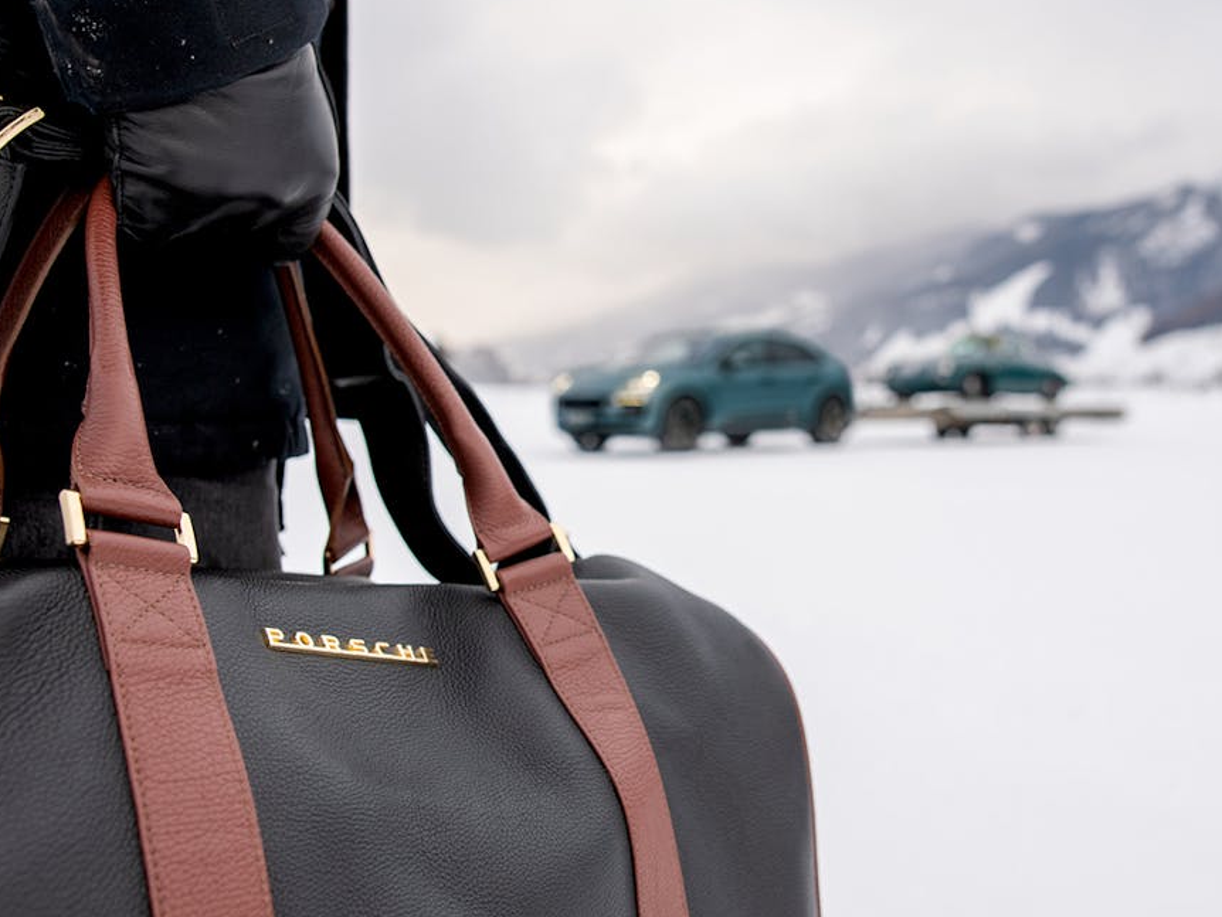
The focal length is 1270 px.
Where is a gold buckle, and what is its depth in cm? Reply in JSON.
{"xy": [81, 525], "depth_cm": 49.0}
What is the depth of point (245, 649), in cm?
52.2
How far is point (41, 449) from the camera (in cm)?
61.1
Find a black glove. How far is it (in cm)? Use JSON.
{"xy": [230, 166], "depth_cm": 56.5}
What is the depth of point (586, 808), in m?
0.585
